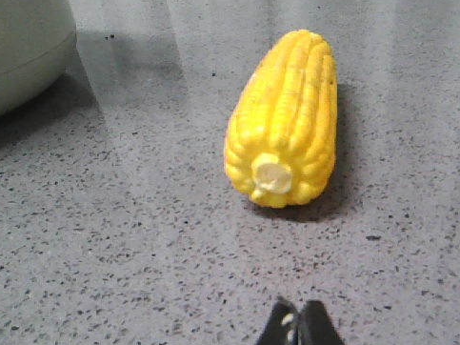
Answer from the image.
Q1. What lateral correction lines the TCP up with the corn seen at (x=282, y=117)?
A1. 0.005 metres to the left, approximately.

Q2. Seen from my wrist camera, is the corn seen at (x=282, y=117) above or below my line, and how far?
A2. Looks like 0.037 metres up.

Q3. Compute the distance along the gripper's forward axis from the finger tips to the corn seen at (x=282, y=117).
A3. 0.101 metres.

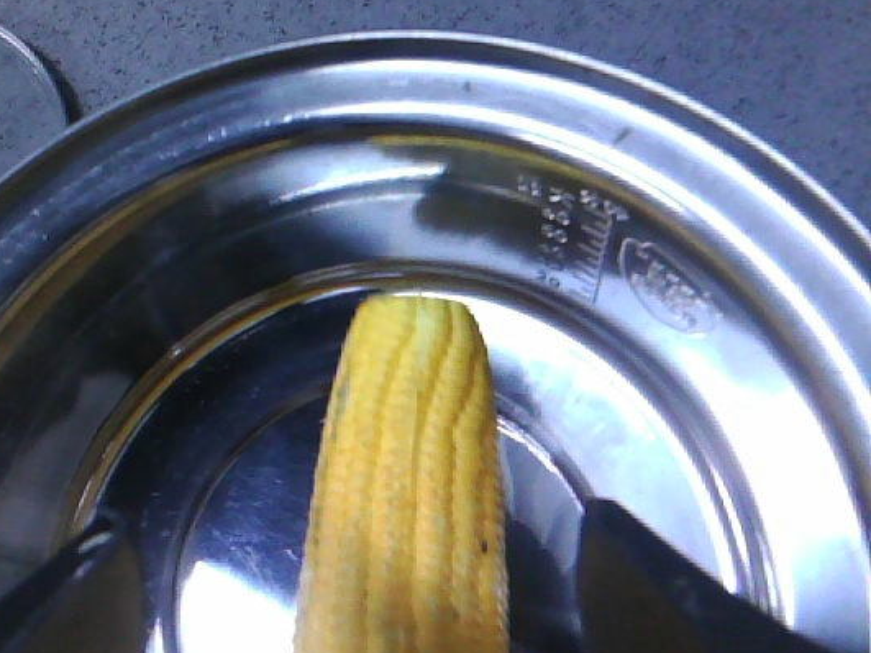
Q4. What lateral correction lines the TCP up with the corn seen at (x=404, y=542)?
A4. 0.011 metres to the right, approximately.

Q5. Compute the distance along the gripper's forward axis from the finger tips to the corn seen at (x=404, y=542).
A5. 0.048 metres.

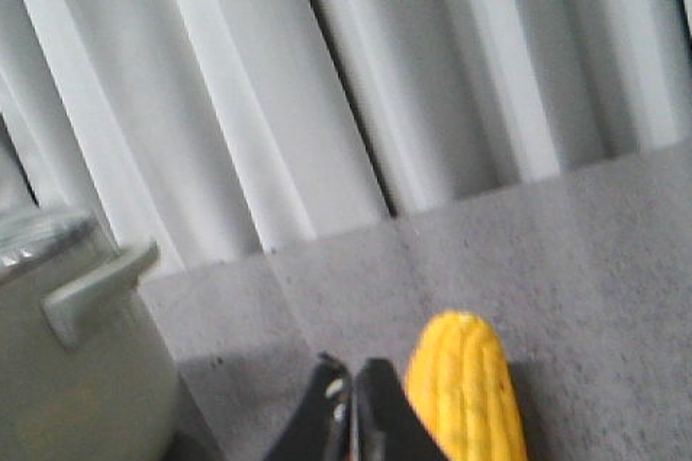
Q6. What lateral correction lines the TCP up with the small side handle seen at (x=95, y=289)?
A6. 0.115 metres to the left, approximately.

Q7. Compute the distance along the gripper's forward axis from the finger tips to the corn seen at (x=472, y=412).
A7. 0.121 metres.

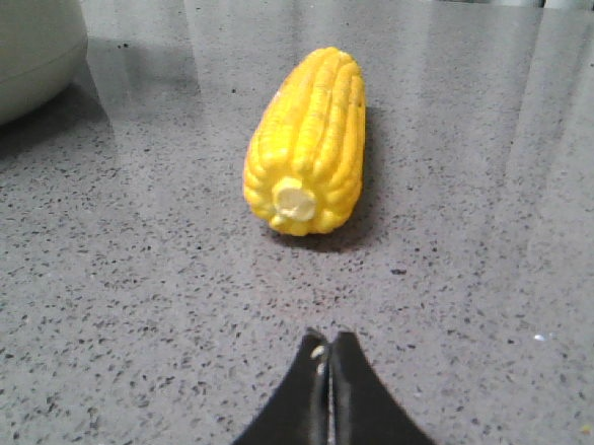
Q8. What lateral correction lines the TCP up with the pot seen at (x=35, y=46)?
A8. 0.161 metres to the left, approximately.

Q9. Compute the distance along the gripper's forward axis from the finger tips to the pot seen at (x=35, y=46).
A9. 0.201 metres.

